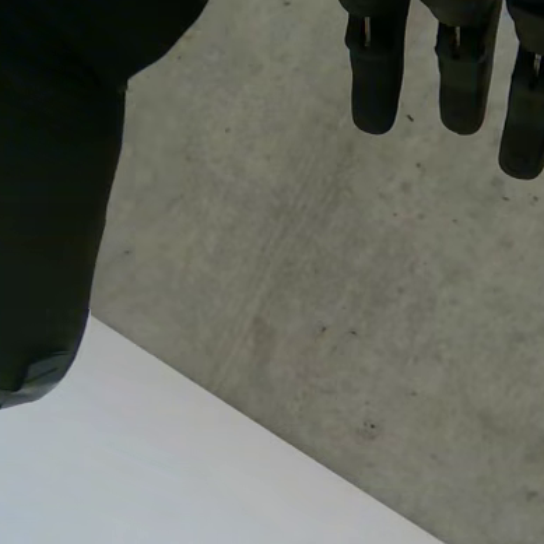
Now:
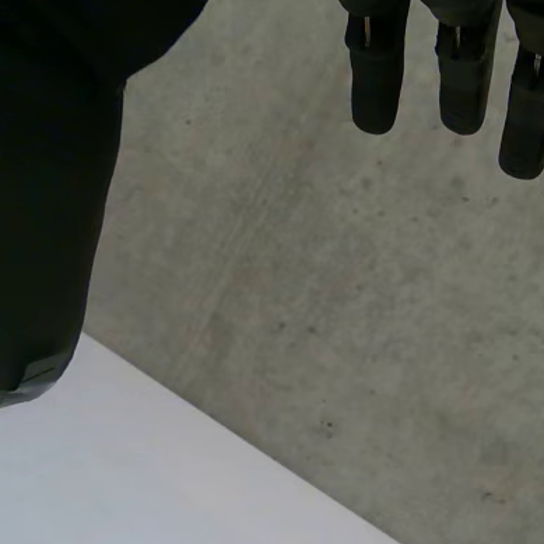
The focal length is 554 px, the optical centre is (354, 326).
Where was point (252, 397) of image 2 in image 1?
[295, 400]
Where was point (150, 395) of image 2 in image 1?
[195, 399]
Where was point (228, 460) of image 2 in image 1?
[274, 462]
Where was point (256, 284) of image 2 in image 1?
[297, 288]
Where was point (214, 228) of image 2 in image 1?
[255, 234]
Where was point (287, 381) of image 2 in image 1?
[329, 383]
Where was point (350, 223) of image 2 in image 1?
[389, 226]
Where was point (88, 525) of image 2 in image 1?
[150, 526]
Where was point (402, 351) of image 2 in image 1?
[444, 352]
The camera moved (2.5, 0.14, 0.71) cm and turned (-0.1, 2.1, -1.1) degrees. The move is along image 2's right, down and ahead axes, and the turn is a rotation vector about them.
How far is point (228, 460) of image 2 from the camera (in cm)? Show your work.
Same point in image 1: (274, 462)
Lens distortion: small
With the camera's turn undone = (274, 462) rotated by (0.1, -2.1, 1.1) degrees = (251, 460)
Parallax in x = 251 - 228 = 23 px
Pixels from centre = 251 - 354 = -103 px
Depth = (focal length * move right - pixels from centre * move ahead) / parallax = (554 * 2.5 - (-103) * 0.71) / 23 = (1385 - (-73.13)) / 23 = 1458.13 / 23 = 63.4 cm
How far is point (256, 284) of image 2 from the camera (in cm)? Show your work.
Same point in image 1: (297, 288)
Lens distortion: small
With the camera's turn undone = (297, 288) rotated by (0.1, -2.1, 1.1) degrees = (277, 286)
Parallax in x = 277 - 256 = 21 px
Pixels from centre = 277 - 354 = -77 px
Depth = (focal length * move right - pixels from centre * move ahead) / parallax = (554 * 2.5 - (-77) * 0.71) / 21 = (1385 - (-54.67)) / 21 = 1439.67 / 21 = 68.6 cm
